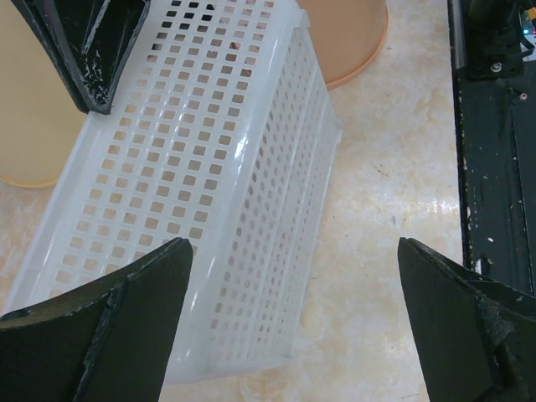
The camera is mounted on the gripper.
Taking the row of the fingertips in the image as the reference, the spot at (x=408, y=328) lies below it.
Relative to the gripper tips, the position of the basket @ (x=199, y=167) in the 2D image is higher.
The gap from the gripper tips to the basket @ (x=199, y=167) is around 10.6 cm.
